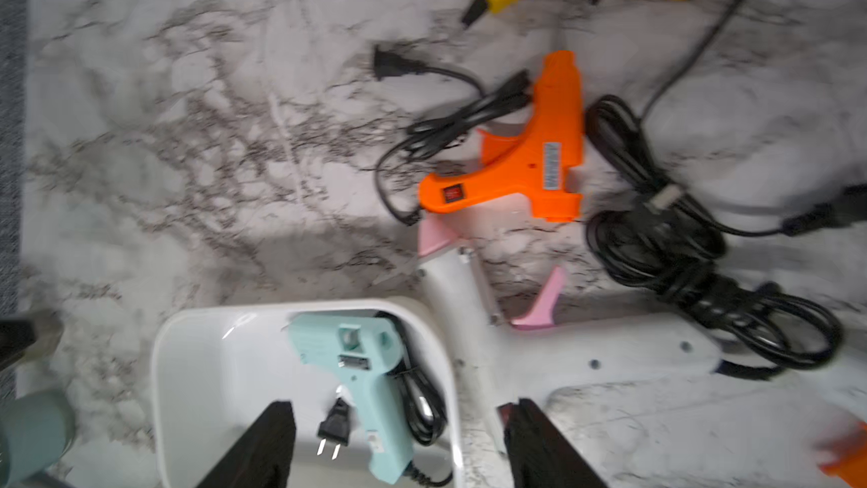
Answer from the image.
tcp to the orange gun along the approach axis, how far
Answer:
161 mm.
In the tool frame, what's the up-or-down component of the offset to the orange gun from the tool axis?
Answer:
26 mm up.
How far to the side of the end effector does the orange gun lie?
Answer:
84 mm right.
